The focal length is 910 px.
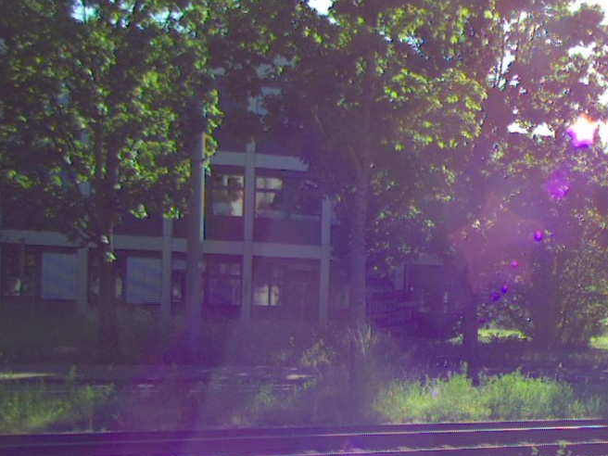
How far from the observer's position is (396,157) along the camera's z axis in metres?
27.3

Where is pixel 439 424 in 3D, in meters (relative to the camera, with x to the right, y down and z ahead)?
(1.91, 2.66, 12.60)

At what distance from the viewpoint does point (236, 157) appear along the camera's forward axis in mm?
44172

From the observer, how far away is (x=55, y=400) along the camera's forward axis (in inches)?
513

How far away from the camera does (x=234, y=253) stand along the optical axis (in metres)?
43.9

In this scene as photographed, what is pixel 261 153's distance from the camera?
44.2m

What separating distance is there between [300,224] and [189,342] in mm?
17575

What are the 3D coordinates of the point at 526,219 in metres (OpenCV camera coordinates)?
(7.13, -0.34, 28.74)

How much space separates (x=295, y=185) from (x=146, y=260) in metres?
7.58

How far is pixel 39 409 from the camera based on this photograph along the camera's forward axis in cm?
1241

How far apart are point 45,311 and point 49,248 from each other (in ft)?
23.0

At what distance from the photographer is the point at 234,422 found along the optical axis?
1242 centimetres

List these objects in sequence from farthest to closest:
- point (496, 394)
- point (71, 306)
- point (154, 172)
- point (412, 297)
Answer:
point (412, 297), point (71, 306), point (154, 172), point (496, 394)

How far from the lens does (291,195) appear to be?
51.9m

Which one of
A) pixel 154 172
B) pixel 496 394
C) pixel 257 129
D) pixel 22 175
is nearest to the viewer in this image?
pixel 496 394

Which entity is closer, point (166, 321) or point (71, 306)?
point (166, 321)

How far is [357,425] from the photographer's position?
42.7 ft

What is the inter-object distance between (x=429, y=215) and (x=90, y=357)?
34.8ft

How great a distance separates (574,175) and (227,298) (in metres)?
20.5

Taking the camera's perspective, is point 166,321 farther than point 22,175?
Yes

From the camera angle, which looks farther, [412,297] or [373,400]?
[412,297]

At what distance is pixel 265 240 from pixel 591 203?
726 inches

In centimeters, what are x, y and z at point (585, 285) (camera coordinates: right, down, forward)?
(1303, 244, 4098)
